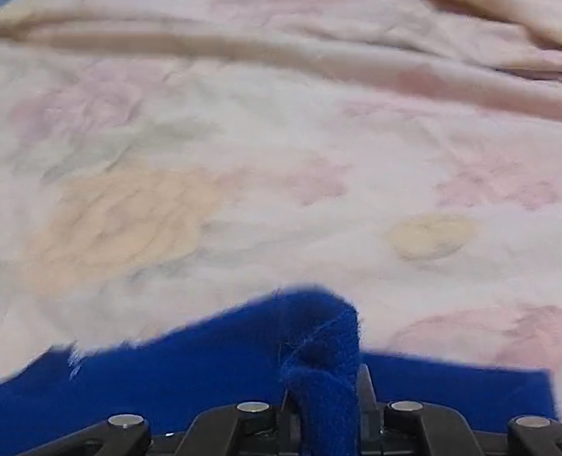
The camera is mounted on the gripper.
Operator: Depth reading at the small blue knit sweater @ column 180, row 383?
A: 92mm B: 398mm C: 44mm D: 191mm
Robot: D: 191mm
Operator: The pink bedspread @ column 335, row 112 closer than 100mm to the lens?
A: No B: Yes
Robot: A: No
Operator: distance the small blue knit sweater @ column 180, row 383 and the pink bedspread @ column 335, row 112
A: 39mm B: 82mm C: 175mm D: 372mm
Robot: C: 175mm
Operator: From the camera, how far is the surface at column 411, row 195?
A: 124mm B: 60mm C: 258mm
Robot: C: 258mm
